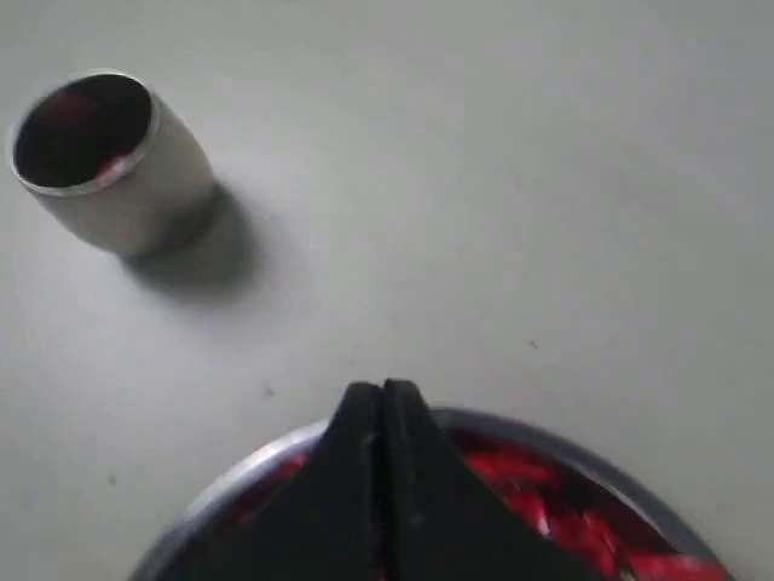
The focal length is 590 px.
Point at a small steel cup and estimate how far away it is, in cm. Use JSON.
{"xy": [100, 150], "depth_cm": 30.0}
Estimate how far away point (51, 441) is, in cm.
28.0
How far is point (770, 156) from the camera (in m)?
0.293
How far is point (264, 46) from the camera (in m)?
0.371
